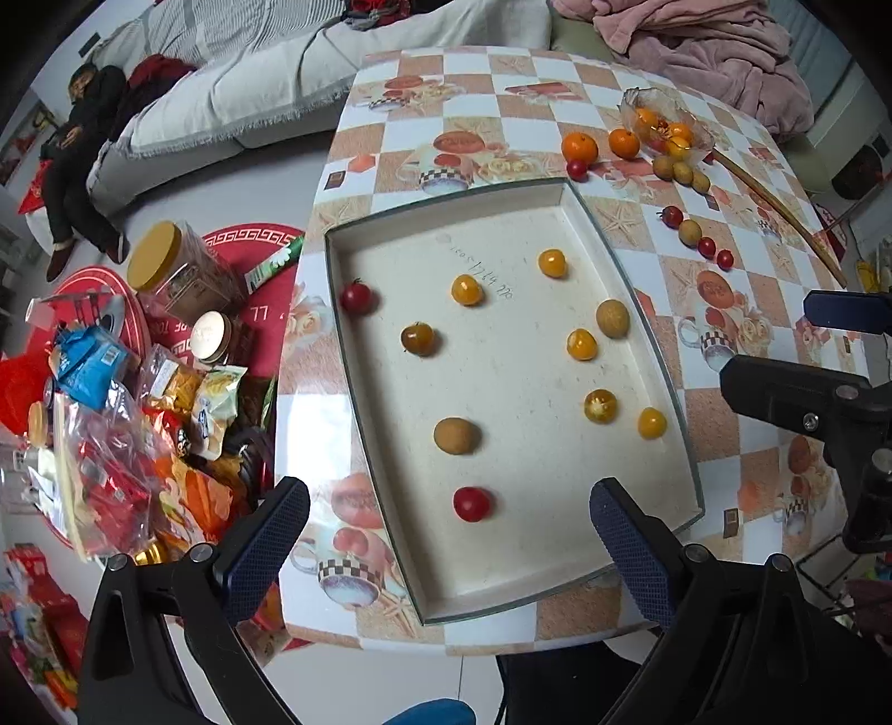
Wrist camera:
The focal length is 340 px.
If the photo were rotated 90 degrees clockwise, would the dull green-yellow fruit located at x=683, y=172 appear above or below the red cherry tomato located at x=472, y=504?
(a) below (b) above
(a)
Suppose the picture is reflected across a vertical line. Would the red cherry tomato located at x=472, y=504 then sit to the right or left of the brownish fruit located at x=689, y=232?
(a) left (b) right
(b)
